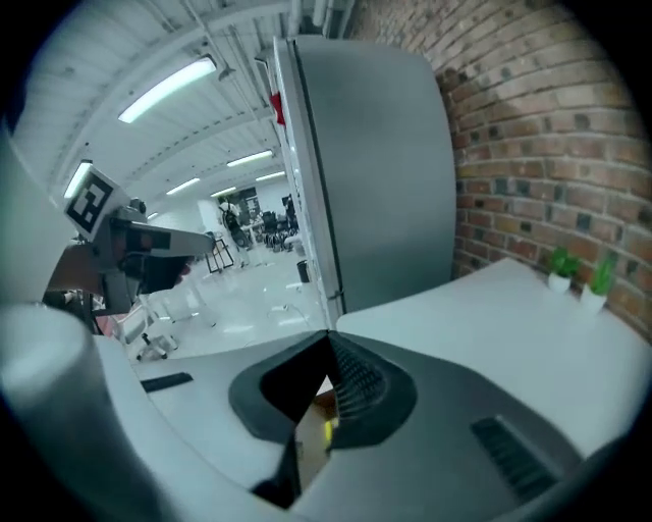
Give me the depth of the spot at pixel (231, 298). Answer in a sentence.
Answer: The spot at pixel (231, 298) lies at roughly 196.6 cm from the camera.
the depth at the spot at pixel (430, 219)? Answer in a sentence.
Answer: The picture puts the spot at pixel (430, 219) at a depth of 45.2 cm.
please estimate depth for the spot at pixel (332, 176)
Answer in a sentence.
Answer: In this image, the depth of the spot at pixel (332, 176) is roughly 36.3 cm.
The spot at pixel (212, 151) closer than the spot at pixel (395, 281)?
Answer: no
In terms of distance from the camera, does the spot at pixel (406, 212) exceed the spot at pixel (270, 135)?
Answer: no
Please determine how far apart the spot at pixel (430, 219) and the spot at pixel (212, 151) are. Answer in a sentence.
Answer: The 3D distance between the spot at pixel (430, 219) and the spot at pixel (212, 151) comes to 442.7 cm.
